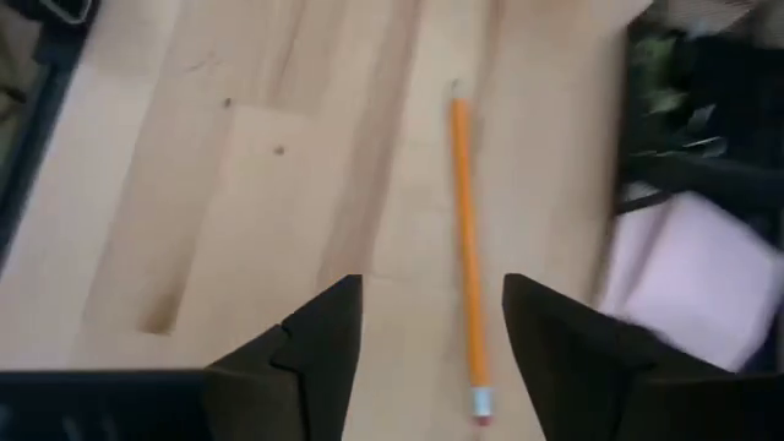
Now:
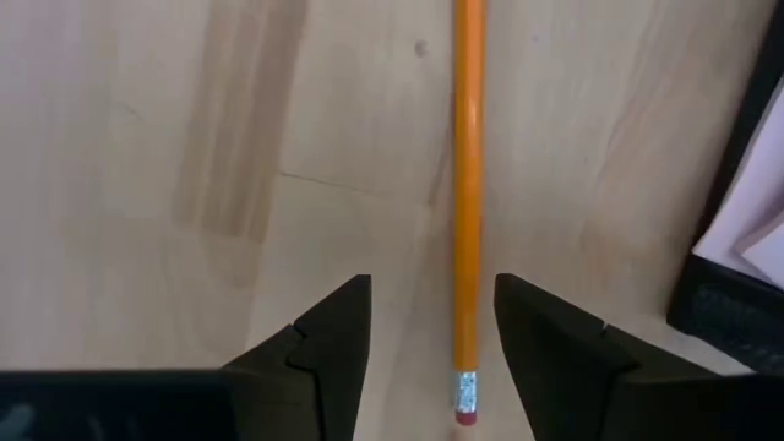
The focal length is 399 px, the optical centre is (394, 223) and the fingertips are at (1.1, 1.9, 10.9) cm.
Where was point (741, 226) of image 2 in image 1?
[621, 291]
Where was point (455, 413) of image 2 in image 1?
[473, 418]
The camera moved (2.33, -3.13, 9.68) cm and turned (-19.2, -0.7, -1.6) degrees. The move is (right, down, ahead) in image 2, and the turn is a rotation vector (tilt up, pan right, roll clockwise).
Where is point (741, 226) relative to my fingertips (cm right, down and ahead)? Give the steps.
Match in image 1: (621, 291)
Lens distortion: small
With the camera's turn undone = (621, 291) rotated by (19.2, 0.7, 1.6) degrees = (627, 163)
Shift in x = 627 − 741 = -114 px
Pixels from centre = 627 − 394 = 233 px
Depth = (focal length × move right − pixels from centre × move ahead) ÷ shift = (399 × 2.33 − 233 × 9.68) ÷ (-114) = (929.67 − 2255.44) ÷ (-114) = -1325.77 ÷ (-114) = 11.6 cm
Right of the camera = (x − centre x) × depth ÷ focal length = (741 − 394) × 11.6 ÷ 399 = 10.1 cm
Down from the camera = (y − centre y) × depth ÷ focal length = (226 − 223) × 11.6 ÷ 399 = 0.1 cm
From the fingertips = (right, down, depth) − fingertips = (10.1, 0.1, 11.6) − (1.1, 1.9, 10.9) = (9.0, -1.8, 0.7) cm
If I closed now, would that point be between the fingertips? no
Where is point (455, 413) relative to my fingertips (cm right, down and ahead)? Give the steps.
Match in image 1: (473, 418)
Lens distortion: small
With the camera's turn undone = (473, 418) rotated by (19.2, 0.7, 1.6) degrees = (467, 273)
Shift in y = 273 − 413 = -140 px
Pixels from centre = 273 − 223 = 50 px
Depth = (focal length × move down − pixels from centre × move ahead) ÷ shift = (399 × (-3.13) − 50 × 9.68) ÷ (-140) = (-1248.87 − 484) ÷ (-140) = -1732.87 ÷ (-140) = 12.4 cm
Right of the camera = (x − centre x) × depth ÷ focal length = (455 − 394) × 12.4 ÷ 399 = 1.9 cm
Down from the camera = (y − centre y) × depth ÷ focal length = (413 − 223) × 12.4 ÷ 399 = 5.9 cm
From the fingertips = (right, down, depth) − fingertips = (1.9, 5.9, 12.4) − (1.1, 1.9, 10.9) = (0.8, 4.0, 1.5) cm
If I closed now, would that point be between the fingertips? no
